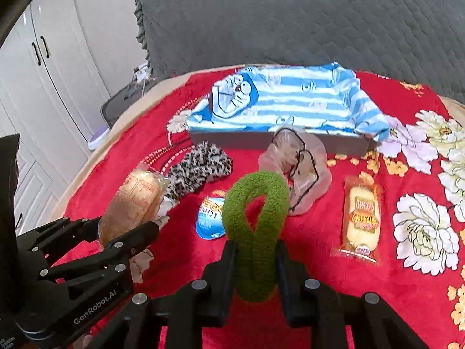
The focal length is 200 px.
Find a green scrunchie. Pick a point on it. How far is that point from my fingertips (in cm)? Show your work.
Where the fingertips would meet: pixel (257, 249), depth ≈ 12.9 cm
Green scrunchie: pixel (255, 271), depth ≈ 11.2 cm
Forward = object depth - fingertip depth = 11.2 - 12.9 = -1.7 cm
Right of the fingertips ≈ -0.1 cm
Down from the fingertips ≈ 0.9 cm
Total distance = sqrt(forward^2 + right^2 + down^2) = sqrt((-1.7)^2 + (-0.1)^2 + 0.9^2) = 1.9 cm
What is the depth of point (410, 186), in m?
0.21
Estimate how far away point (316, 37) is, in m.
0.51
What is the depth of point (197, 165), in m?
0.28
